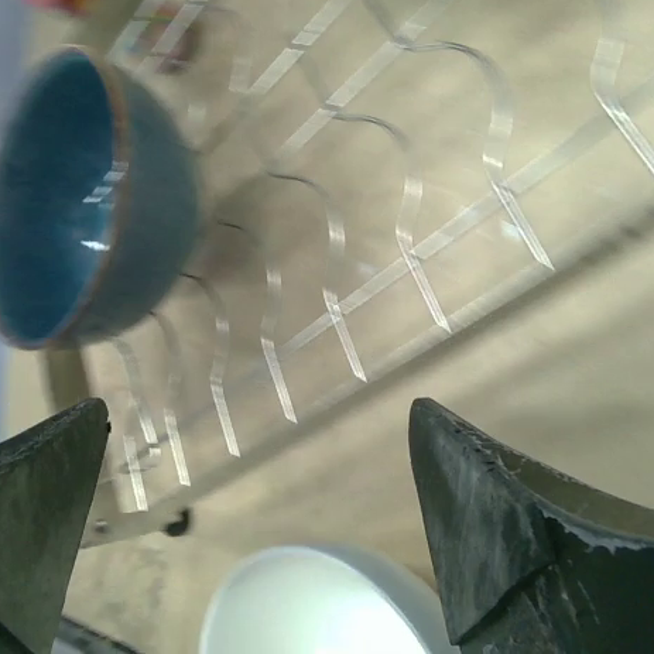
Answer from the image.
Question: how much further forward from the fingertips to the blue bowl at 91,215
A rough figure will do.
Answer: Depth-wise, along the approach, the blue bowl at 91,215 lies in front of the fingers by 175 mm.

Question: What left-right shift would put the TCP in line with the blue bowl at 91,215? A rough figure will do.
Answer: With respect to the gripper tips, the lateral displacement of the blue bowl at 91,215 is 103 mm to the left.

